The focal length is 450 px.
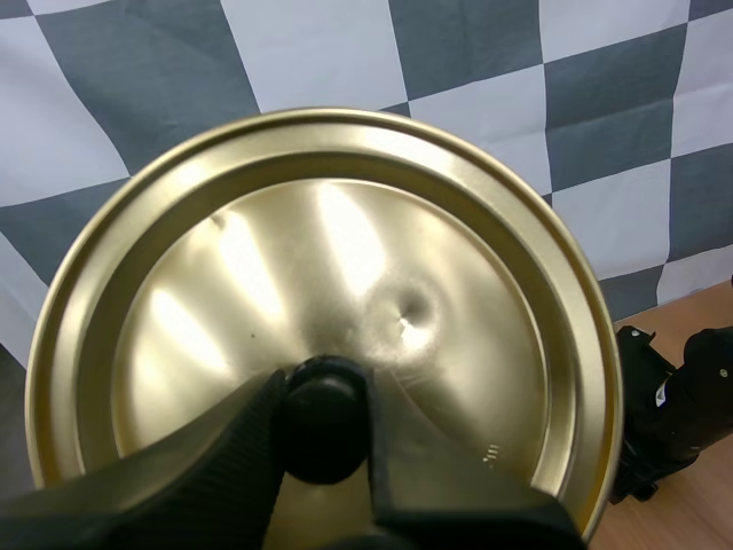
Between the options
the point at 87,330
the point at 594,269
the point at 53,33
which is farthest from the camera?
the point at 594,269

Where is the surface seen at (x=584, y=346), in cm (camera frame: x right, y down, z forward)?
(6.7, 2.3, 14.2)

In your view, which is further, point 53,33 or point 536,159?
point 536,159

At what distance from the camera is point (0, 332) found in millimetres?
509

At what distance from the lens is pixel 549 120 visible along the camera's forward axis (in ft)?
1.708

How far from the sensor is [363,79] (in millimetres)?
472

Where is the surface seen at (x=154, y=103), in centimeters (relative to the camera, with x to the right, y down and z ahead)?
(-22.0, -17.0, 44.1)

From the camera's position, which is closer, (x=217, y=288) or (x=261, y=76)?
(x=217, y=288)

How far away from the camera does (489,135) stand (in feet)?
1.717

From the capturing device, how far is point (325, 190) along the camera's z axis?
152mm

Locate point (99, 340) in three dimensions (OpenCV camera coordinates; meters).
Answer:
(-0.090, 0.022, 0.145)

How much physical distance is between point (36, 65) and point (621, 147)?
0.632 m

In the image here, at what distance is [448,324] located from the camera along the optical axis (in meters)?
0.150

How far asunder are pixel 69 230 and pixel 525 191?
1.655 ft

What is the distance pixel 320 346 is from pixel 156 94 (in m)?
0.405

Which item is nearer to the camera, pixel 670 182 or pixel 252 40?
pixel 252 40

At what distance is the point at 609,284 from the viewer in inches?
25.08

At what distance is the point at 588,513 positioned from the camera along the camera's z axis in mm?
137

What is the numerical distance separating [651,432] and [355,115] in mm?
370

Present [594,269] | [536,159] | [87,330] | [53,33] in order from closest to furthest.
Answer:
[87,330], [53,33], [536,159], [594,269]

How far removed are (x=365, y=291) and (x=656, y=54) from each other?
20.91 inches

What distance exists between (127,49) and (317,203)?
15.35 inches

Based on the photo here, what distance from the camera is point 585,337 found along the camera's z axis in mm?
142
